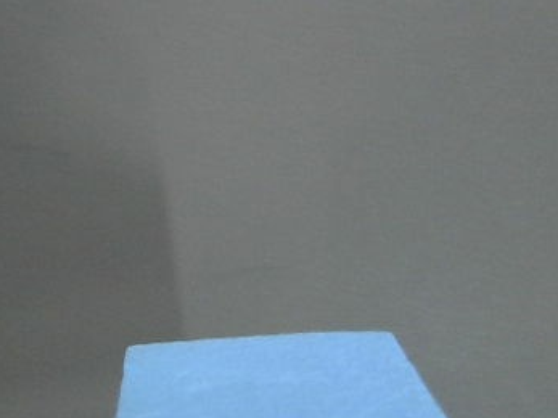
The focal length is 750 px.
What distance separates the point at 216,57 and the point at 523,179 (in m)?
0.12

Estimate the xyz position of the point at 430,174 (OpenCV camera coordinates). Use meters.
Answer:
(0.052, -0.012, 0.263)

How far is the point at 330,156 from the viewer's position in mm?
254

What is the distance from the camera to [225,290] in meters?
0.25

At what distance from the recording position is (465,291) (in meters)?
0.27

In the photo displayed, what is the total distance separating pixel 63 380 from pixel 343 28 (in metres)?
0.15

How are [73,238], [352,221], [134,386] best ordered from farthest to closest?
[352,221] > [73,238] > [134,386]

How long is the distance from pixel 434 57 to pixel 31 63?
136 mm

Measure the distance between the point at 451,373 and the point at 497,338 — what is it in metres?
0.02

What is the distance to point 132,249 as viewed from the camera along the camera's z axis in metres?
0.24

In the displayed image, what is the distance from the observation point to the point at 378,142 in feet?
0.85

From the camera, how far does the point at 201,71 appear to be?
242mm

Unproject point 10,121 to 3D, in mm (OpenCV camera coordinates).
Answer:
(-85, -27, 230)

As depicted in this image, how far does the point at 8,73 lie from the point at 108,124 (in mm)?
35

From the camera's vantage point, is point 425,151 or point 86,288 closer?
point 86,288

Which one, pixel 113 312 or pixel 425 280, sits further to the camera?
pixel 425 280

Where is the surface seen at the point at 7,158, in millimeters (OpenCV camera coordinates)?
(-86, -16, 231)

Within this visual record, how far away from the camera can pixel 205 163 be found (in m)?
0.24

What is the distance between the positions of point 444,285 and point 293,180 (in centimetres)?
6.5

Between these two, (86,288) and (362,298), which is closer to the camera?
(86,288)

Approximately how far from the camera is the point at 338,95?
253mm

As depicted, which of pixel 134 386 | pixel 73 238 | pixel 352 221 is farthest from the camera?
pixel 352 221

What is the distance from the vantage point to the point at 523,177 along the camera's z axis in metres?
0.27
